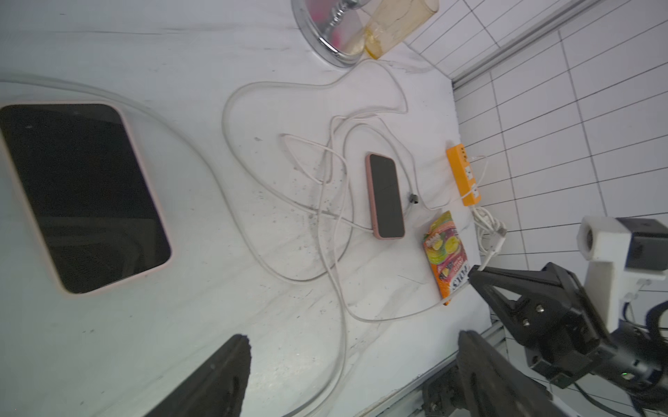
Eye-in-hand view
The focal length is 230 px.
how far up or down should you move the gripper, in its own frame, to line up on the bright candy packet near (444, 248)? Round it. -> 0.20 m down
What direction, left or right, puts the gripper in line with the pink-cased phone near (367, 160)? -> right
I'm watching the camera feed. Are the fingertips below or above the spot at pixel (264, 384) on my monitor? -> above
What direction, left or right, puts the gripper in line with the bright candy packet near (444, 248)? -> right
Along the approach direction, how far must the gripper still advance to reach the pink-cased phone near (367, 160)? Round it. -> about 0.35 m
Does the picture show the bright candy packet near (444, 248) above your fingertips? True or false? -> true
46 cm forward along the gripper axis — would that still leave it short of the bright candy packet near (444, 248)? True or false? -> false
